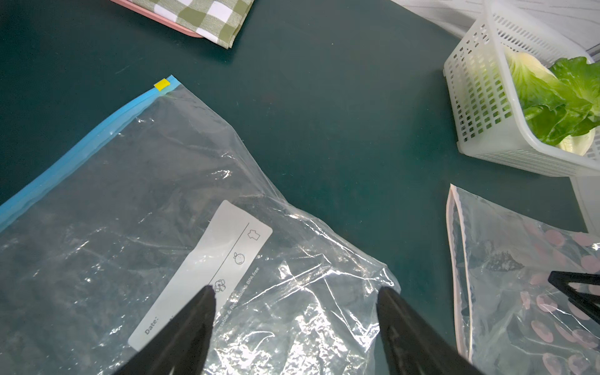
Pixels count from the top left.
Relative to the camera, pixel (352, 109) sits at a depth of 31.6 centimeters.
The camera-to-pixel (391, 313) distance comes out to 8.4 centimeters.
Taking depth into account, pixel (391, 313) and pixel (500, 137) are 35.5 centimeters apart.
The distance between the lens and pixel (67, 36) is 21.4 centimeters.
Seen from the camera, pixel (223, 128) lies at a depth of 24.2 centimeters.
